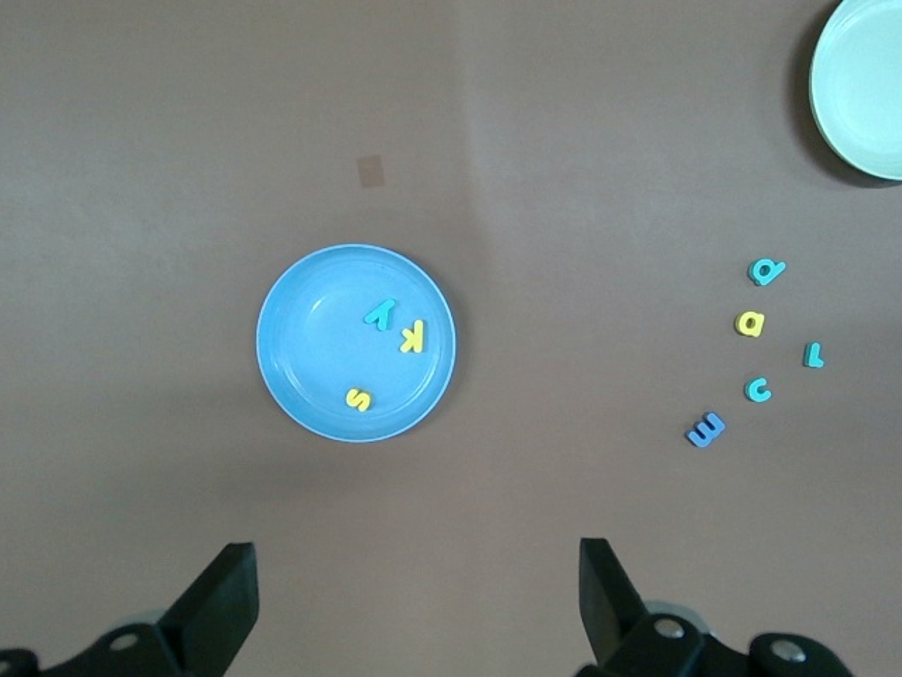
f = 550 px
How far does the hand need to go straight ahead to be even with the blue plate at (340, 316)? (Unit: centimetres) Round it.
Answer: About 40 centimetres, forward only.
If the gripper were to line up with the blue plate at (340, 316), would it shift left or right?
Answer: Left, no doubt.
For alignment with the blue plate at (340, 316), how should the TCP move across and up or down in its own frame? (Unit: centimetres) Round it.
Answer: Go 11 centimetres to the left and 6 centimetres up.
